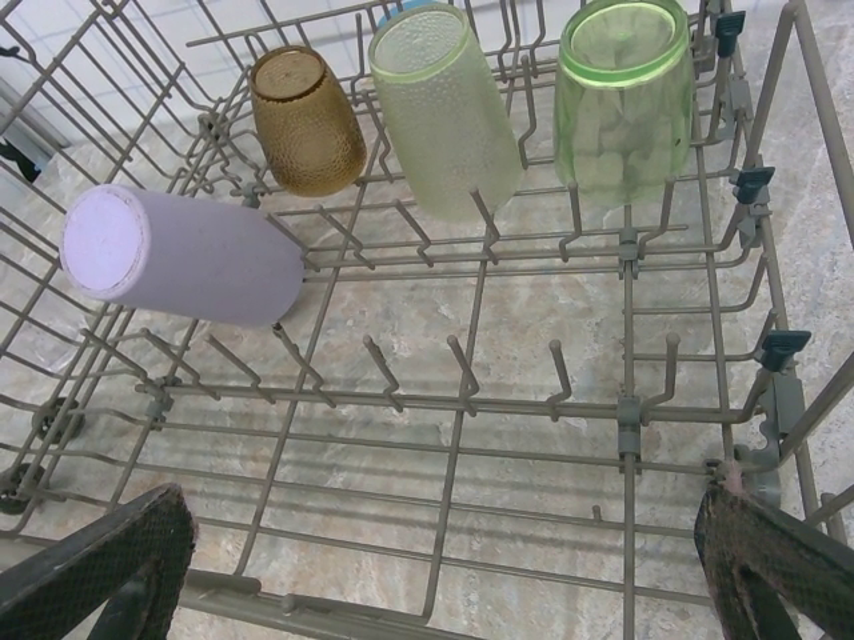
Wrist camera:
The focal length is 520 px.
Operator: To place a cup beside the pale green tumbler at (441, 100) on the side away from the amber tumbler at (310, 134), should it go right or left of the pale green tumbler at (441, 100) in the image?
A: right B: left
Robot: A
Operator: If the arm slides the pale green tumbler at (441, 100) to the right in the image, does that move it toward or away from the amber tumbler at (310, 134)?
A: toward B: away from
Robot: B
